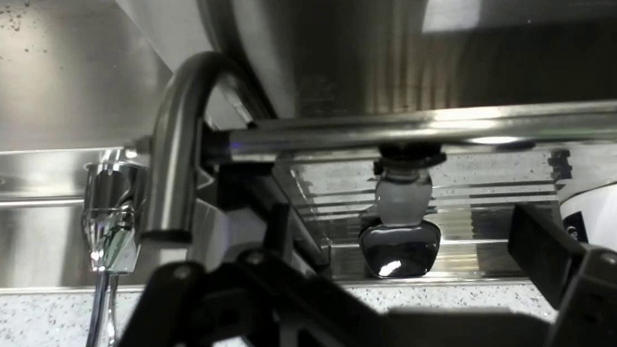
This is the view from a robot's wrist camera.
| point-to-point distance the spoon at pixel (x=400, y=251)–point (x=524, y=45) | 14.6 cm |
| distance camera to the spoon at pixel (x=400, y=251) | 26.7 cm |
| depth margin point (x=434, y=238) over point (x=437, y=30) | 9.7 cm |
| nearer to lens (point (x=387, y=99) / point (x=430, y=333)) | Point (x=430, y=333) |
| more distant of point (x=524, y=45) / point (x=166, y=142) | Point (x=524, y=45) |
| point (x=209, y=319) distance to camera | 11.2 cm |
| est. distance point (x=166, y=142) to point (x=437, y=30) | 11.7 cm |
